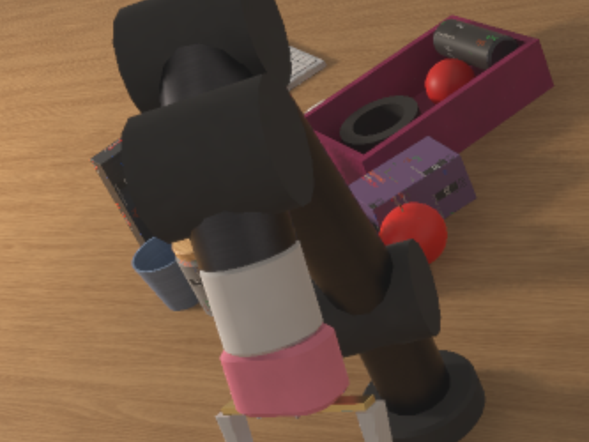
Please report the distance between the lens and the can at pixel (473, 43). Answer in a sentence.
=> Along the camera's viewing axis, the can at pixel (473, 43) is 1.68 m out.
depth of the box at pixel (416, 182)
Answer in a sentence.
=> From the viewpoint of this photo, the box at pixel (416, 182) is 1.49 m away.
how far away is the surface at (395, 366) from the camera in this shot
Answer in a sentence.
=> The surface at (395, 366) lies at roughly 1.18 m from the camera.
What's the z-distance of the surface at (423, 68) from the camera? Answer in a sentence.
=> From where the picture was taken, the surface at (423, 68) is about 1.80 m away.
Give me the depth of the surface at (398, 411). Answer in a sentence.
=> From the lens, the surface at (398, 411) is about 1.22 m away.
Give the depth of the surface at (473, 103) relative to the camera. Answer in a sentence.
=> The picture puts the surface at (473, 103) at a depth of 1.63 m.
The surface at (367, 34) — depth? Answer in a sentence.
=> The z-distance from the camera to the surface at (367, 34) is 2.06 m.
